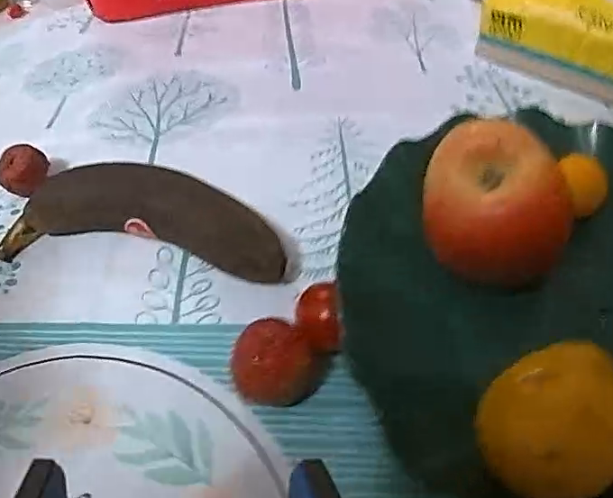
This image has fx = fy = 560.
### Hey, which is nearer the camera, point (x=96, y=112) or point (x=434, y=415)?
Point (x=434, y=415) is in front.

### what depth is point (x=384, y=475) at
Estimated at 18.6 centimeters.

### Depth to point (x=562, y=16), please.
Looks like 32.3 centimeters.

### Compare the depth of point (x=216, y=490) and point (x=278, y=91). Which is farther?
Point (x=278, y=91), it's more distant.

